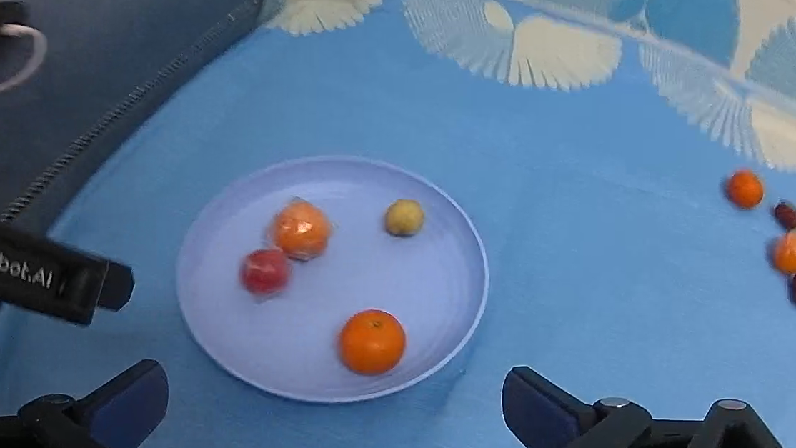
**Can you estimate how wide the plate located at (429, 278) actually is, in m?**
Somewhere near 0.199 m.

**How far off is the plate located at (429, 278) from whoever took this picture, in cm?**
Its depth is about 35.3 cm.

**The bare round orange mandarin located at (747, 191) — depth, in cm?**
It's roughly 37.9 cm from the lens.

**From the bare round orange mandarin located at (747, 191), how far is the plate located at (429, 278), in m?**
Approximately 0.318 m.

